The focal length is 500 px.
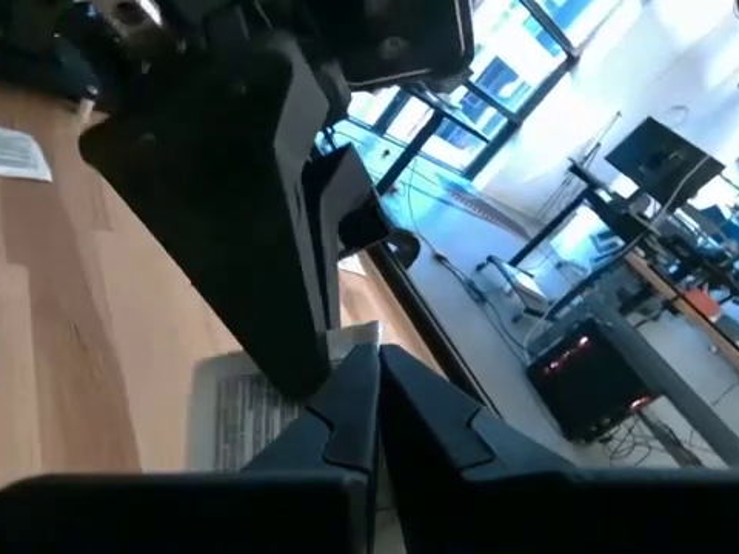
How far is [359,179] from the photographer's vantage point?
16.6cm

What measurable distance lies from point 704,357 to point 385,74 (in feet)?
11.24

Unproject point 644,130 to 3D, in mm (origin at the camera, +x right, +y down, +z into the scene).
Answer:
(1728, -929, 3251)

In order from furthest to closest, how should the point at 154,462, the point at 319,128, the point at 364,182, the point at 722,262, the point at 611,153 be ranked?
1. the point at 611,153
2. the point at 722,262
3. the point at 154,462
4. the point at 364,182
5. the point at 319,128

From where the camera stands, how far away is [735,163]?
4082mm

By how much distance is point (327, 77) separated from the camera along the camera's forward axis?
6.14 inches

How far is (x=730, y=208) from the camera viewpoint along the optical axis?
3.69 m

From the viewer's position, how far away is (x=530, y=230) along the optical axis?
4.36 meters

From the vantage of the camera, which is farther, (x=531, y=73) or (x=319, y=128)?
(x=531, y=73)

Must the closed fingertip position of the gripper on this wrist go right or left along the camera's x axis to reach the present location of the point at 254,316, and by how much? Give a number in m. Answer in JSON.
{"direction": "left", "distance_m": 0.030}

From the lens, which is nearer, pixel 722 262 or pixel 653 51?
pixel 722 262

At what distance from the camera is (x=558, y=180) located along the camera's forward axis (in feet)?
14.54

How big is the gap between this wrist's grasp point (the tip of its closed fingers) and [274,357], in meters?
0.03

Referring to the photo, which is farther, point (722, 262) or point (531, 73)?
point (531, 73)

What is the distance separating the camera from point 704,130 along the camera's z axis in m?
4.21

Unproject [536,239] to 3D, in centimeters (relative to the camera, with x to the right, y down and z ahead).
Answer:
(123.8, -28.1, 381.4)

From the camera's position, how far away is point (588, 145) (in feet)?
14.20

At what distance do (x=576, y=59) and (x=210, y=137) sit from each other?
4.71 m

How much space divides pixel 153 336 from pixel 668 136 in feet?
11.39

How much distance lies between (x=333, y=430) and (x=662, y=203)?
11.371 feet

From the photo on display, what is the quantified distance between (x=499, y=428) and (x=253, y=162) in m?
0.08

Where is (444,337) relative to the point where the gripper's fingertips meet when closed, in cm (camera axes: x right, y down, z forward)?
(7.3, 4.4, 41.4)

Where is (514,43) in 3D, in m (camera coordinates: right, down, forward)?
(1.182, -1.908, 4.147)

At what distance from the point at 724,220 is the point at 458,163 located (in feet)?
6.40

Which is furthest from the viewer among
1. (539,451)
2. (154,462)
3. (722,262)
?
(722,262)

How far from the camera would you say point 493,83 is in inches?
167.96

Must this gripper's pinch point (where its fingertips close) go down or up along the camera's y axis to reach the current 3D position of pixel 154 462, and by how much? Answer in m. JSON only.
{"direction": "down", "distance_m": 0.076}
